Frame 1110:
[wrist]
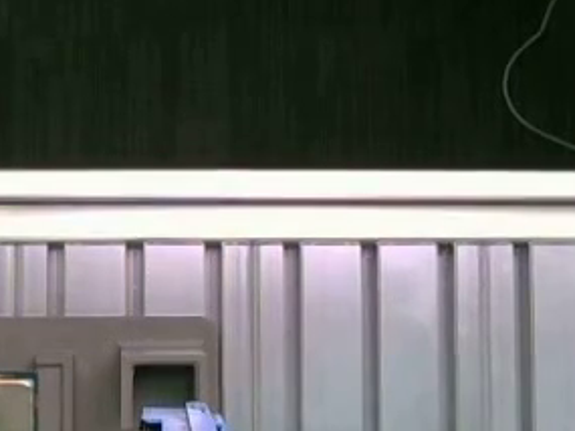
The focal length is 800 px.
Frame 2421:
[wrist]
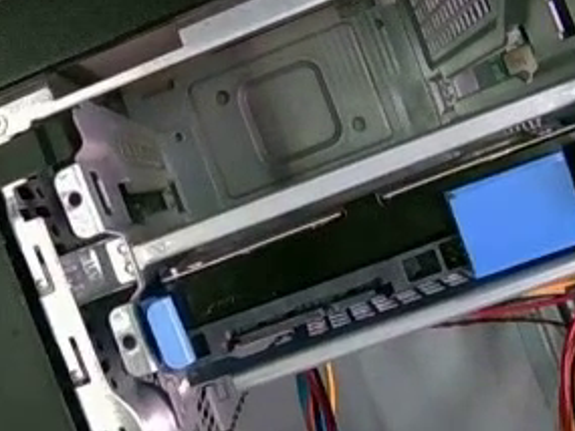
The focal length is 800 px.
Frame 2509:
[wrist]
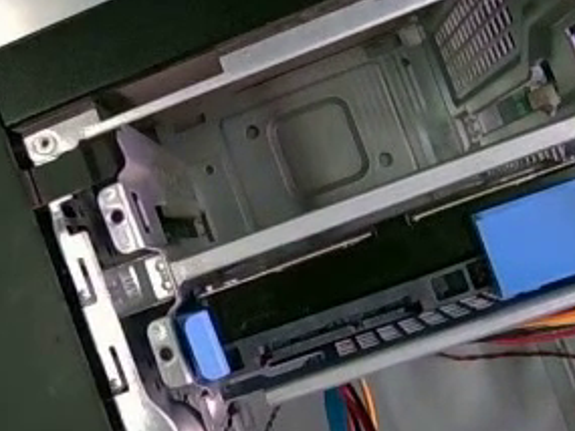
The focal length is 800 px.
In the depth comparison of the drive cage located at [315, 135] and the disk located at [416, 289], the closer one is the disk.
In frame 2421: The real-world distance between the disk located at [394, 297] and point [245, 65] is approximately 0.17 m.
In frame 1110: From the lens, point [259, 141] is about 1.24 m away.
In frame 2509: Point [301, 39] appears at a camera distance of 0.18 m.
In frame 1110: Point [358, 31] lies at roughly 1.28 m from the camera.
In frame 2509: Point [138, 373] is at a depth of 0.18 m.
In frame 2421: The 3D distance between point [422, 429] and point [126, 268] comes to 0.20 m.
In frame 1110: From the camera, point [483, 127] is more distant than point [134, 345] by 0.94 m.
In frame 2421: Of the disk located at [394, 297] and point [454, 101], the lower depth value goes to the disk located at [394, 297].
